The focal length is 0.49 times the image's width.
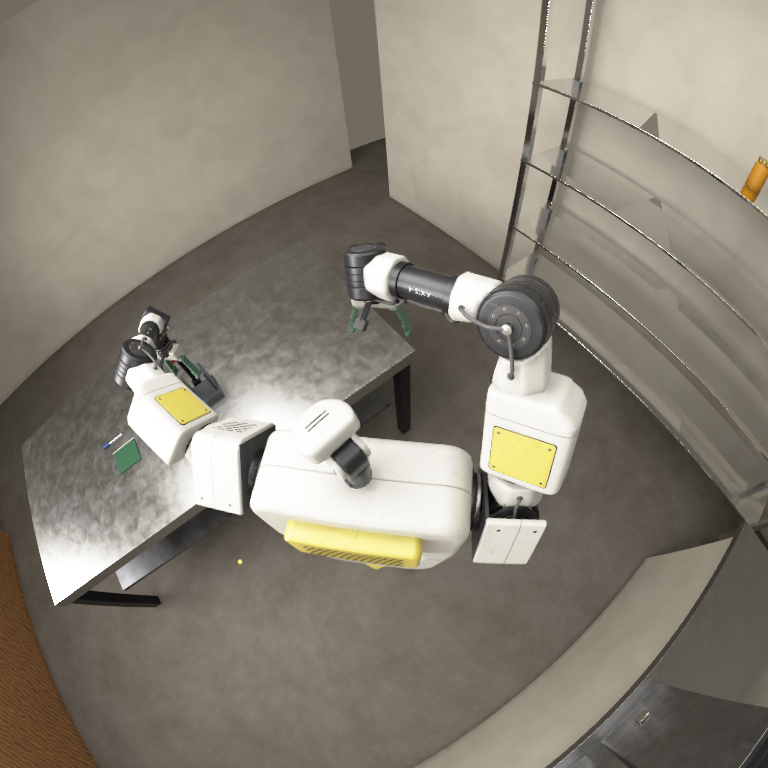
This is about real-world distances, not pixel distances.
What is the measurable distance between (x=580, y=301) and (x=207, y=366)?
7.133 ft

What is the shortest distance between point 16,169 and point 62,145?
44.7 cm

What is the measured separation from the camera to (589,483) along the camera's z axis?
6.778ft

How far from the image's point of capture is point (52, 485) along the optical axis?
4.467 feet

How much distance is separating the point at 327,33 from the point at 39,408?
4588 mm

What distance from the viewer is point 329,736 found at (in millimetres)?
1439

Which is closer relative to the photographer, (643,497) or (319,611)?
(319,611)

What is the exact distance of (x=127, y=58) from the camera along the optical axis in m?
1.670

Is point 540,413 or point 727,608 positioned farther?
point 727,608

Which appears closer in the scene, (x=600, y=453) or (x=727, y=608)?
(x=727, y=608)

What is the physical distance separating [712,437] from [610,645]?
130.7 cm

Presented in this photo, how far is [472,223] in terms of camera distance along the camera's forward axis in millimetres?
2869

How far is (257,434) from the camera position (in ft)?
2.426

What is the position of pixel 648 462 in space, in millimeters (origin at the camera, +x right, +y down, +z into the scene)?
(1778, 528, 2079)

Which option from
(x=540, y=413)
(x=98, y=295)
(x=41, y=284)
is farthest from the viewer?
(x=98, y=295)

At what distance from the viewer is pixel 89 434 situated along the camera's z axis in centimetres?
149.4

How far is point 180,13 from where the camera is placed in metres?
1.631

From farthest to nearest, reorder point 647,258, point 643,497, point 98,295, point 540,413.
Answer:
point 98,295 > point 643,497 > point 647,258 > point 540,413

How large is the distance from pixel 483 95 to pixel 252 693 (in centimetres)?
392.5

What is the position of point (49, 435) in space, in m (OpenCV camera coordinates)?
(-1.849, 0.285, 1.505)

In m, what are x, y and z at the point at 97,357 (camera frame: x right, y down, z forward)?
(-2.703, -0.250, 2.858)

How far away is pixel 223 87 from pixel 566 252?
3.119 m

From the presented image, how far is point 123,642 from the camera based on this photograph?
5.507 feet
